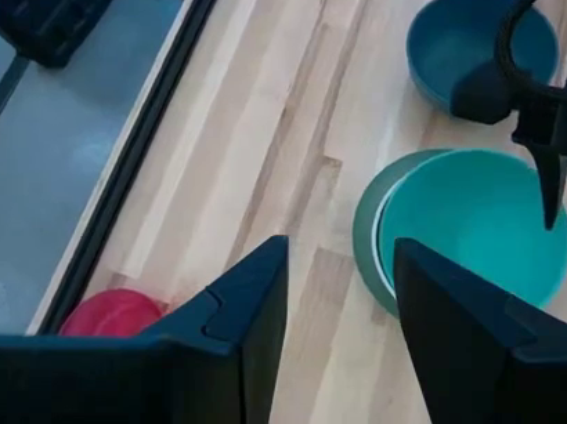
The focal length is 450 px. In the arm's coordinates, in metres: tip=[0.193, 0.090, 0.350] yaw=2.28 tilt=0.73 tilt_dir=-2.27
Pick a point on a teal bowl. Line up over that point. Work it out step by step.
Teal bowl: pixel (476, 225)
Spot straight below the gripper: (363, 329)
Error right in the picture ≈ 0.112 m
Error up in the picture ≈ 0.091 m
Picture right, in the arm's axes = (cos(yaw), sin(yaw)) = (cos(2.28), sin(2.28)) = (-0.651, 0.759)
Picture up, in the arm's axes = (-sin(yaw), cos(yaw)) = (-0.759, -0.651)
Move = error right × picture right + error up × picture up = 0.112 × (-0.651, 0.759) + 0.091 × (-0.759, -0.651) = (-0.142, 0.026) m
New position = tip + move = (0.193, 0.090) + (-0.142, 0.026) = (0.051, 0.116) m
Length of the move = √((-0.142)² + 0.026²) = 0.144 m
Already lined up (within 0.02 m)? 0.144 ≥ 0.02, so no
